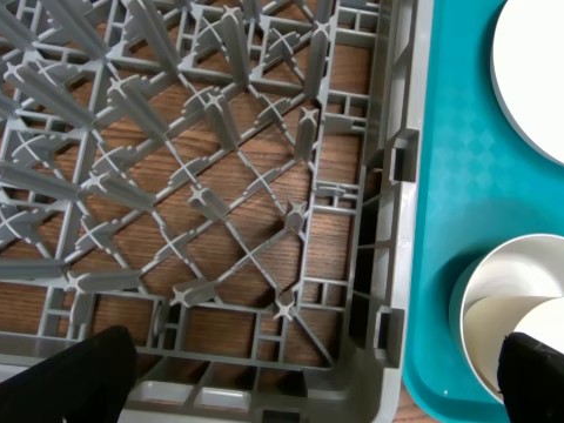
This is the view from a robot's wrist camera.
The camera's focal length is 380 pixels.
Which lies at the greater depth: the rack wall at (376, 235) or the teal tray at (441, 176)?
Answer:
The teal tray.
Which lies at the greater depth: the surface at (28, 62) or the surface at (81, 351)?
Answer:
The surface at (28, 62).
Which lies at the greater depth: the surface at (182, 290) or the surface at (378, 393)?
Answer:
The surface at (182, 290).
